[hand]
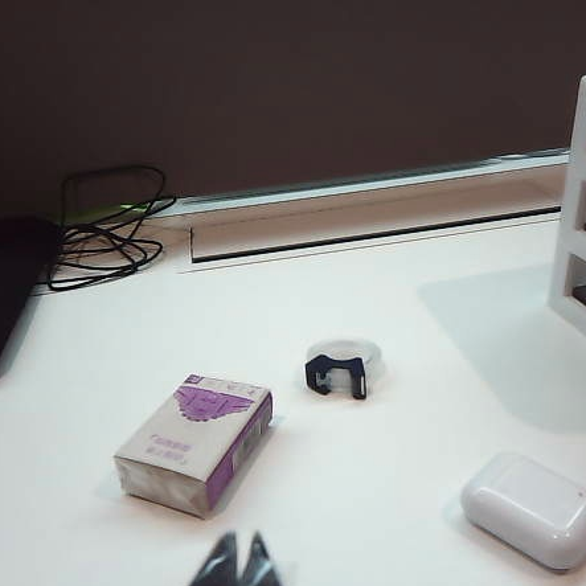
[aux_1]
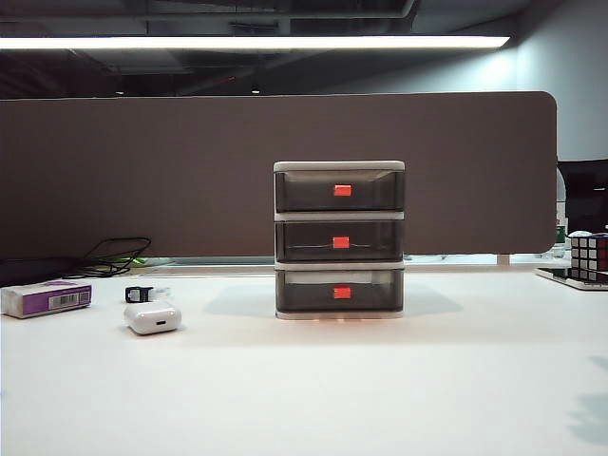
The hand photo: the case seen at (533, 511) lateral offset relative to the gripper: 106 mm right
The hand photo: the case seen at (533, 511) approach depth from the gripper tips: 120 mm
